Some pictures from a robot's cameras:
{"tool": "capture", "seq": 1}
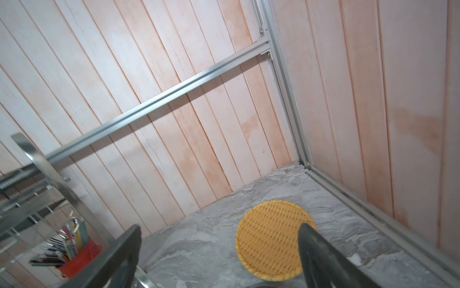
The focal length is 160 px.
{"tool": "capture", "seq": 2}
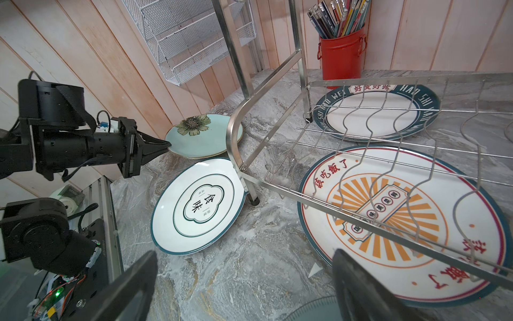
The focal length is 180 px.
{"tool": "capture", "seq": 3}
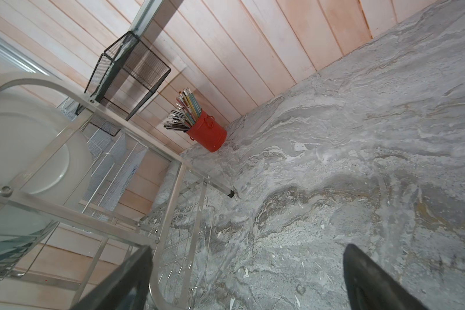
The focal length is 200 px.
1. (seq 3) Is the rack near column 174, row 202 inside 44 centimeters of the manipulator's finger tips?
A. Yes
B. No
A
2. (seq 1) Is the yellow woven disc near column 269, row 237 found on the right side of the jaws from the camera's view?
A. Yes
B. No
A
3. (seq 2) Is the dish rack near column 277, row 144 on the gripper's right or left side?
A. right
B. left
A
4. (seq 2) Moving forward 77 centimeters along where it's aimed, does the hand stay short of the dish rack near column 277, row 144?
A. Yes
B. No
B
